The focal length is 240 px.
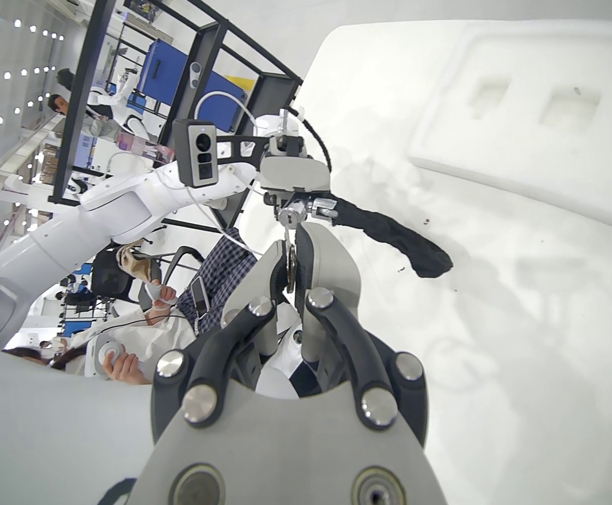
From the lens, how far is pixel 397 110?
409mm

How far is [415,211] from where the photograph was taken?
37.8cm

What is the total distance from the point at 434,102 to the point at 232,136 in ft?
0.964

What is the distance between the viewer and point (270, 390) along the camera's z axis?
1.493ft

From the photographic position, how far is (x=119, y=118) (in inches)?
91.88

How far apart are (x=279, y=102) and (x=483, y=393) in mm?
1175

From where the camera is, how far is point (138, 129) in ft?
8.088

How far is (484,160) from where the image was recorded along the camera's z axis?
0.286 metres

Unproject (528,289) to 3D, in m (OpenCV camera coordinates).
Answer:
(0.265, 0.045, 0.276)

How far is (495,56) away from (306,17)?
200.9 cm

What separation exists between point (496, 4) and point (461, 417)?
1.411 metres

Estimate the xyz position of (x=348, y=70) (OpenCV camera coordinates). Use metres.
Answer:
(0.093, -0.402, 0.494)

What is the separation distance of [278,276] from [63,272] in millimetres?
444

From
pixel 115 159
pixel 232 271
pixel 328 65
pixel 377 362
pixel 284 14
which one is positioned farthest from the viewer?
pixel 115 159

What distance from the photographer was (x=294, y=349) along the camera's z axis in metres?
0.853

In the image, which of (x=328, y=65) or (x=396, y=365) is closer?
(x=396, y=365)

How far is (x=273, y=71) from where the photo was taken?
1.745 m

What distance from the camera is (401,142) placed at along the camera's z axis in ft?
1.315

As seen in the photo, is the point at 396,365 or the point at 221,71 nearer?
the point at 396,365

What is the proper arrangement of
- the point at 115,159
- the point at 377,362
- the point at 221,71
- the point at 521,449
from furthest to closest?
the point at 115,159, the point at 221,71, the point at 521,449, the point at 377,362

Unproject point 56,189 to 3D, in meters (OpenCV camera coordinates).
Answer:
(-0.844, -0.209, 0.715)

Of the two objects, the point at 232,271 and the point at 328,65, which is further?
the point at 232,271

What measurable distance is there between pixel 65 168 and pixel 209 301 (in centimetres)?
66.1
